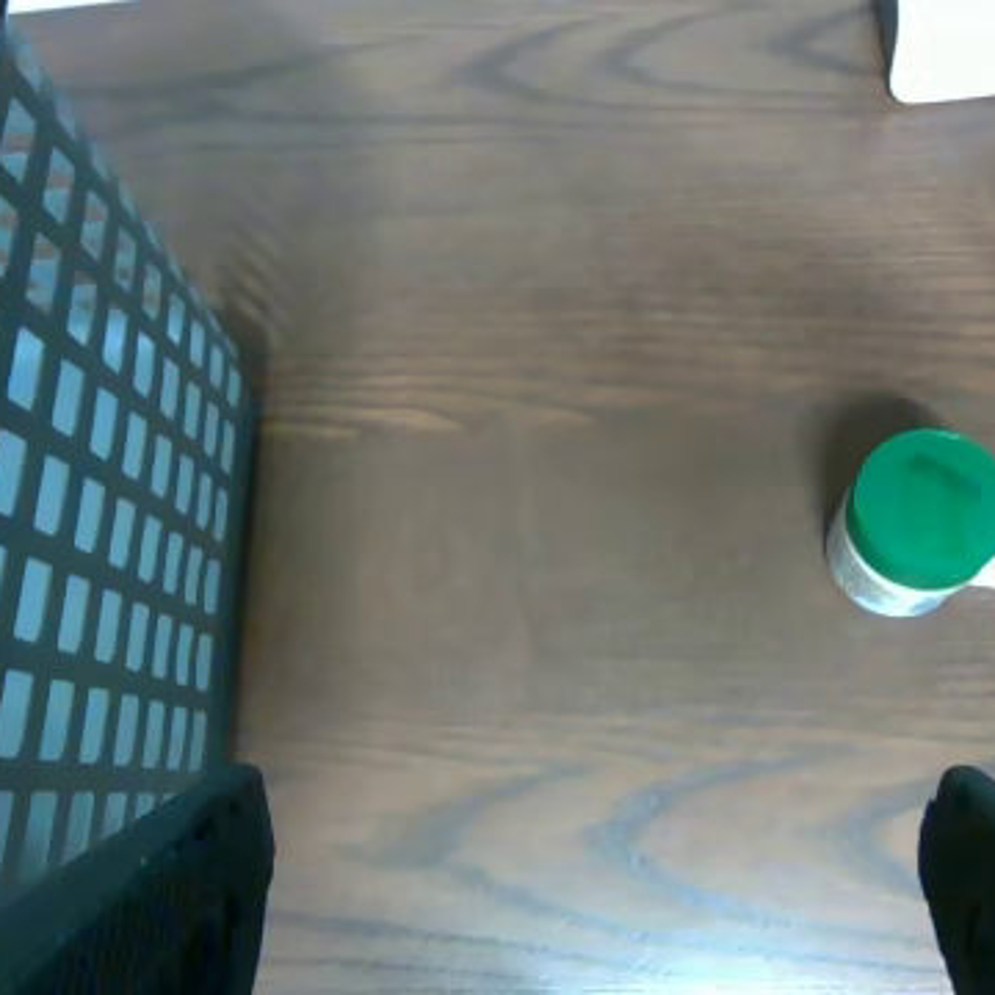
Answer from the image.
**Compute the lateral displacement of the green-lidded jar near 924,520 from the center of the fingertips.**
Roughly 5.4 inches to the right.

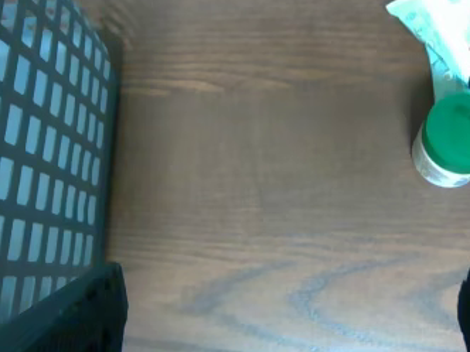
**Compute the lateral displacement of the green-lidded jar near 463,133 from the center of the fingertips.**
Roughly 5.5 inches to the right.

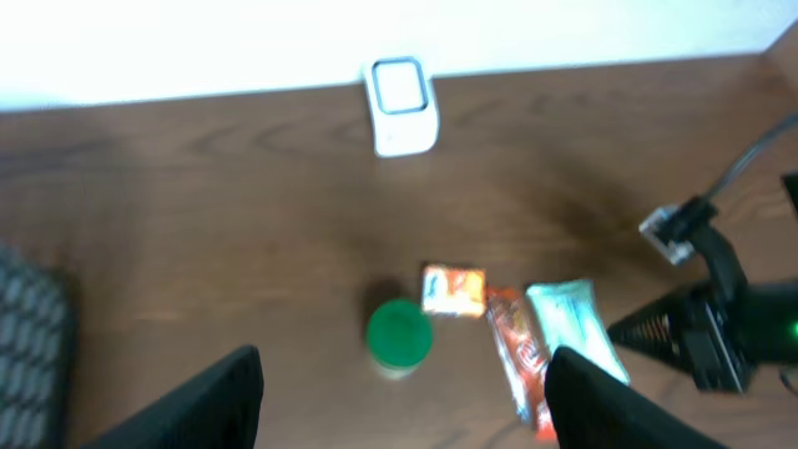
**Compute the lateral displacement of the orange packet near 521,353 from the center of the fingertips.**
Roughly 5.4 inches to the right.

